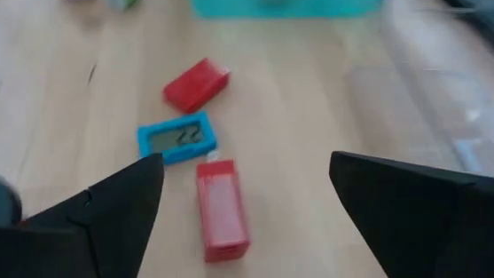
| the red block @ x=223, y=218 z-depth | 18 centimeters. |
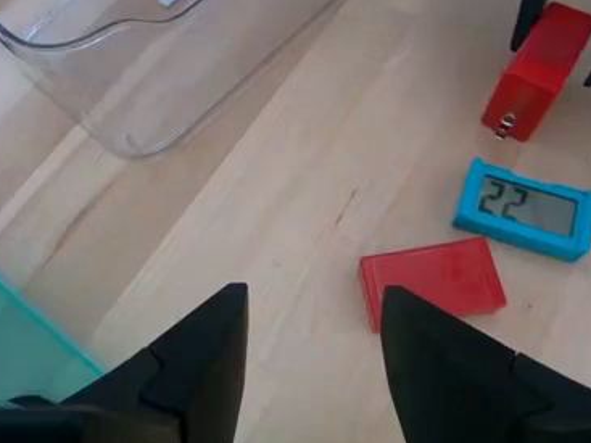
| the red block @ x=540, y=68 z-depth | 26 centimeters. |
